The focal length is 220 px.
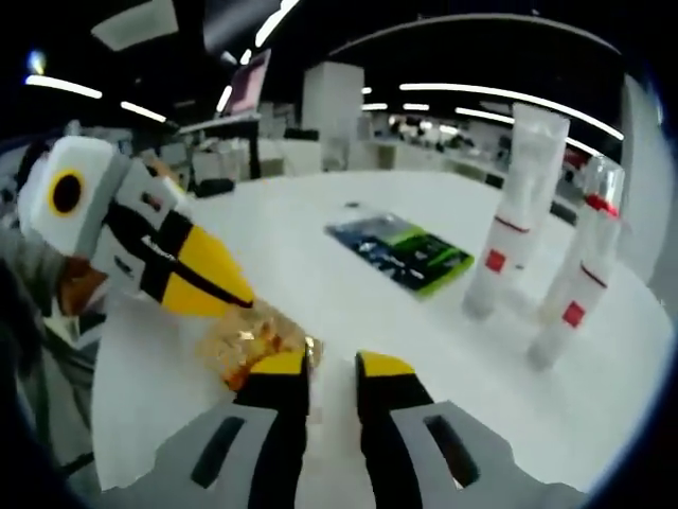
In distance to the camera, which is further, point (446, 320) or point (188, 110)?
point (188, 110)

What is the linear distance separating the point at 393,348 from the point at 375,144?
3.402m

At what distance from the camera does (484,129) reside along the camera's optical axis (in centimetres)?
360.7

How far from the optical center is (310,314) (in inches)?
6.57

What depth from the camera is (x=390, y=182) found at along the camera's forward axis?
0.576 metres

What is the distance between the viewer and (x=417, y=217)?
1.158 ft

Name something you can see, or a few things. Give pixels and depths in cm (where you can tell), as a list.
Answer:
- clear-capped tube (577, 278)
- flat green-and-black packet (399, 249): 25.2 cm
- taller tube (511, 212): 12.2 cm
- small gold foil sachet (252, 341): 10.0 cm

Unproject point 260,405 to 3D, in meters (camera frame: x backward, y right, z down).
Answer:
(-0.060, -0.026, 0.051)

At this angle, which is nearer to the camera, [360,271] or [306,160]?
[360,271]

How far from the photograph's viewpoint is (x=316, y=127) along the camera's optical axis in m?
3.774

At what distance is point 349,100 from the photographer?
3625mm

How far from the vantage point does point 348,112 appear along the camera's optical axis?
3737mm

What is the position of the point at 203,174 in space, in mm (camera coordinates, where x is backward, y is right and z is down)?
(-1429, -1011, -606)

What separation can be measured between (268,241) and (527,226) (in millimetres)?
262

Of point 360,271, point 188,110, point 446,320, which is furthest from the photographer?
point 188,110

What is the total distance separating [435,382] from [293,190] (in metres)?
0.435

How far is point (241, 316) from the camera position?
10.6 centimetres

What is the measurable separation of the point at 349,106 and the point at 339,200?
4287mm
